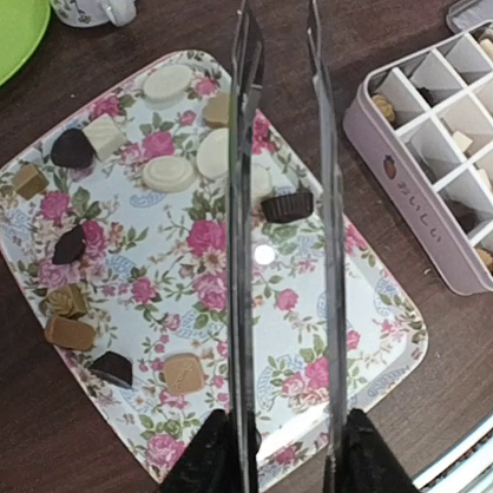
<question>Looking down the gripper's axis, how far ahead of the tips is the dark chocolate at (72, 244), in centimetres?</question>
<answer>15.4</answer>
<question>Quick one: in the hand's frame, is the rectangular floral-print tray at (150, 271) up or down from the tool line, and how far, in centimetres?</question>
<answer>down: 5.3</answer>
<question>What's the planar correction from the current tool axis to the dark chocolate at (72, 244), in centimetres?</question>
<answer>left: 14.7, down: 3.0</answer>
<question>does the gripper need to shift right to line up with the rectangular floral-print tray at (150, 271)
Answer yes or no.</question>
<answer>no</answer>
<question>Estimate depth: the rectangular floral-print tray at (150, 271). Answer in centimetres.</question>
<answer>26.2</answer>
